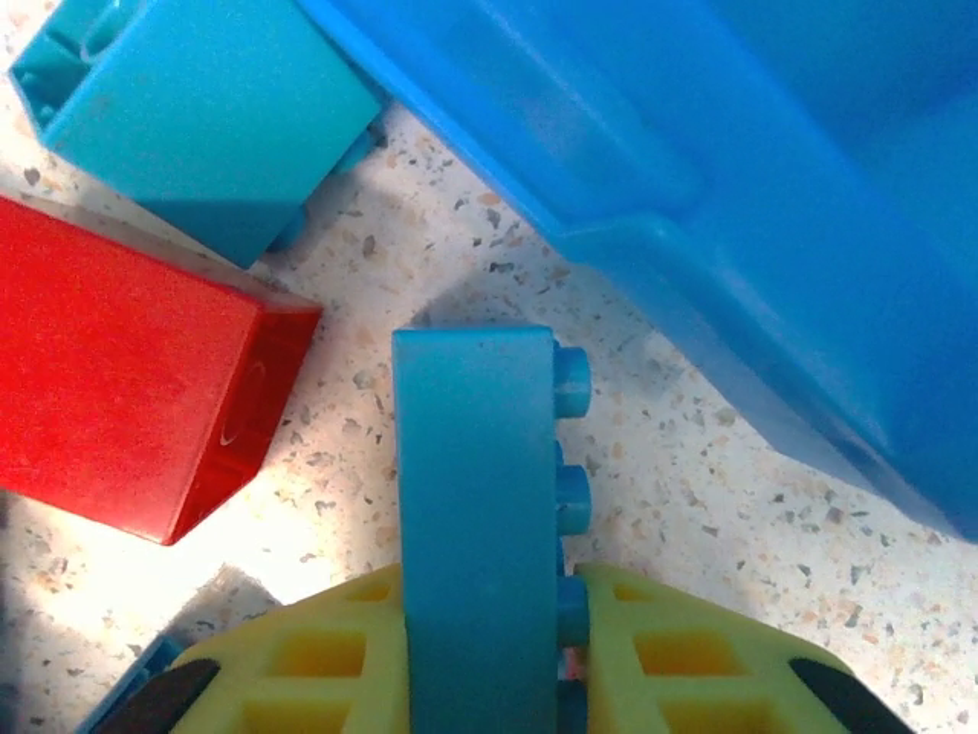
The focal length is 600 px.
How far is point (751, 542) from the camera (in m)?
0.110
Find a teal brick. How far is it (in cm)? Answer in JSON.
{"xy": [214, 107], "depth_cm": 7.2}
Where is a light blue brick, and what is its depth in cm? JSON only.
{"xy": [477, 490], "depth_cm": 7.1}
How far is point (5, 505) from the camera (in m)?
0.099
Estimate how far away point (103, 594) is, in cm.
10.2
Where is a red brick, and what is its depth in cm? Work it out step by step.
Position in the image: (130, 383)
Opposite edges: (63, 509), (159, 259)
Span in the image = √((159 - 63)² + (509 - 259)²) = 268 px
Actual span ≈ 3.2 cm
Depth = focal length · actual span / span in the image = 600 · 3.2 / 268 = 7.2 cm
